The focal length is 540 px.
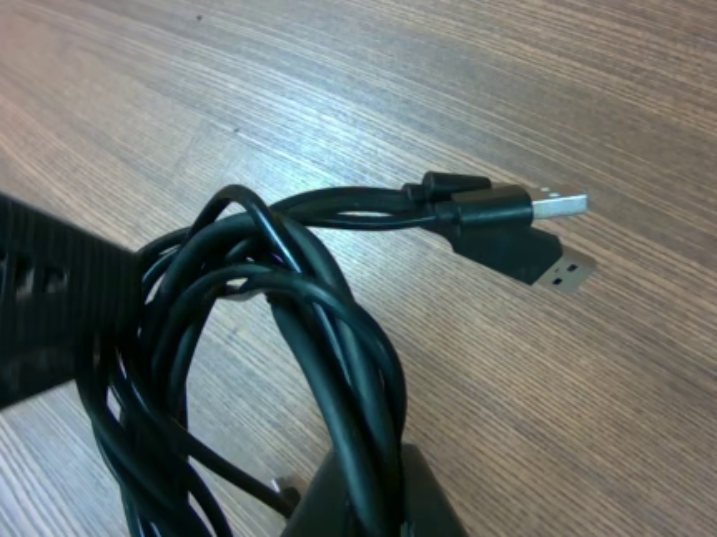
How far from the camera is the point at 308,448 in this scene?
0.258m

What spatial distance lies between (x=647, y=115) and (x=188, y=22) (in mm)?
295

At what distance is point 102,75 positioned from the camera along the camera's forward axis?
0.387m

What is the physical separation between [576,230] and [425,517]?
20.2 centimetres

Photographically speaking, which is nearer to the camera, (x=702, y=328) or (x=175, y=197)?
(x=702, y=328)

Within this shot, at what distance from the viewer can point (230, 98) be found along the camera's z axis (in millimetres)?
336

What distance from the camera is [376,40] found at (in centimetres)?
30.8

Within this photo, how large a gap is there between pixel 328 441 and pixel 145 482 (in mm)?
152

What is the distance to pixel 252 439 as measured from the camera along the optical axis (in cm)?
27.0

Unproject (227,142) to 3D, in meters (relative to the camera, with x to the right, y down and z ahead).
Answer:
(-0.079, -0.076, 0.328)

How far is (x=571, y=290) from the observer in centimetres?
22.9

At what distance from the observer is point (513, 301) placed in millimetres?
241

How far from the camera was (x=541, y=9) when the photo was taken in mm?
275

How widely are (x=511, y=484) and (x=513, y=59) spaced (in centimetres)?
20.5

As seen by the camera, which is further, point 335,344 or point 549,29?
point 549,29

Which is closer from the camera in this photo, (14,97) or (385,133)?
(385,133)

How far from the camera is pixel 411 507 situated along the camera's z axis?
0.222 ft

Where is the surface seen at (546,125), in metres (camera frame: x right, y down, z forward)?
(0.091, -0.069, 0.257)

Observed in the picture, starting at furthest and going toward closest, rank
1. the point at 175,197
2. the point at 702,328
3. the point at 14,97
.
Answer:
the point at 14,97, the point at 175,197, the point at 702,328

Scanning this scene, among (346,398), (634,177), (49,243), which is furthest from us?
(634,177)

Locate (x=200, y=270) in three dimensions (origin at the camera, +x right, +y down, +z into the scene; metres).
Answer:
(-0.032, 0.000, 0.113)
